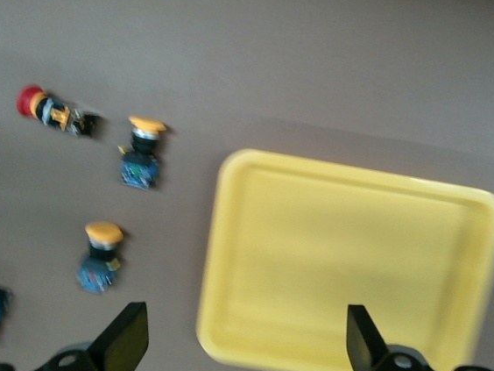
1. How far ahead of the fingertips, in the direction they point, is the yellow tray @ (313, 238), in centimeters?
26 centimeters
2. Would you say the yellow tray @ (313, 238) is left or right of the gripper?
right
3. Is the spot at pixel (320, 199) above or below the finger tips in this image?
above
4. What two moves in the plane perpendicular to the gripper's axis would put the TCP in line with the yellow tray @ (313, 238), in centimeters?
right 6 centimeters / down 3 centimeters
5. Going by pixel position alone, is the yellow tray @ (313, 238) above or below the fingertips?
above
